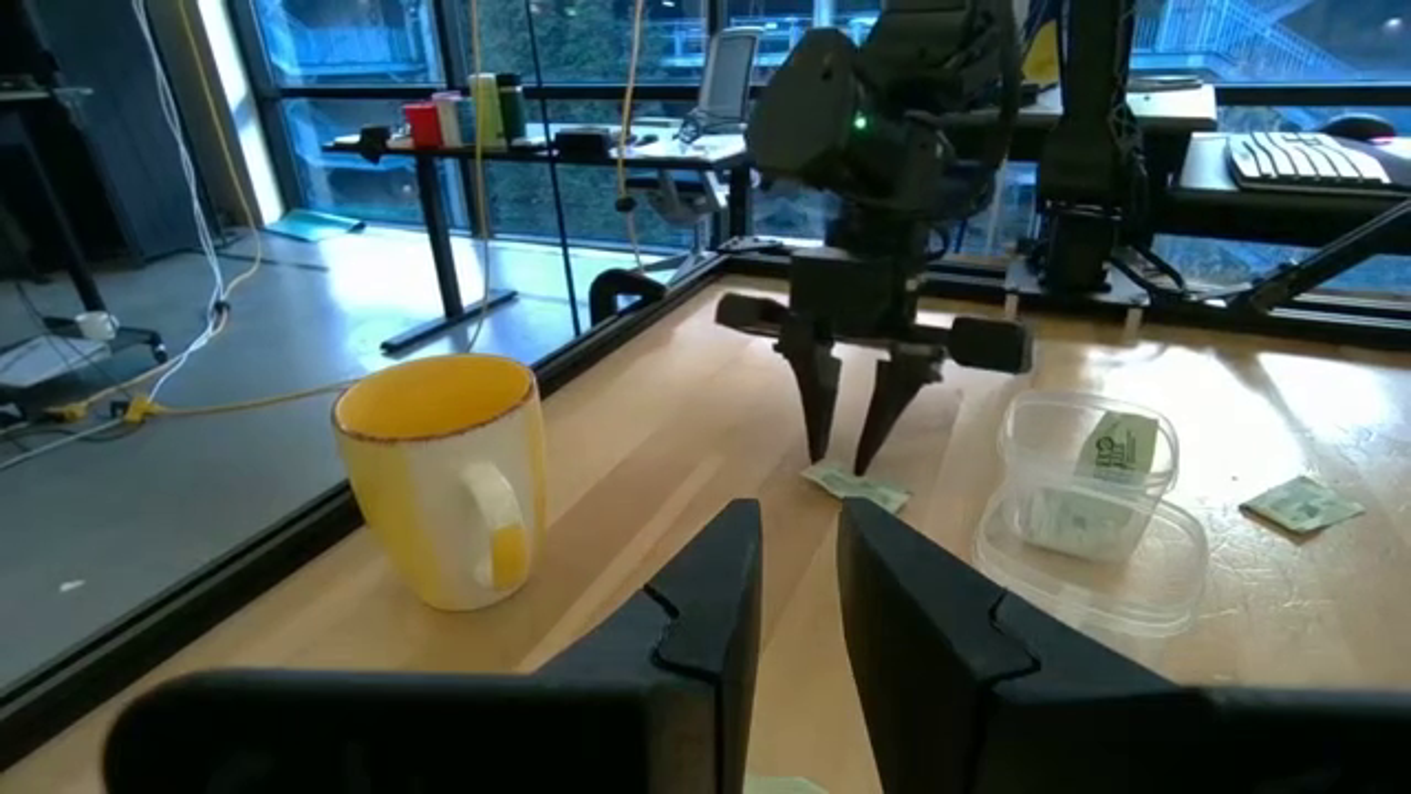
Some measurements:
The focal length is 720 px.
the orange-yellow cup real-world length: 0.117 meters
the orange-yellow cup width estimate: 0.078 meters
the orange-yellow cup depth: 0.298 meters
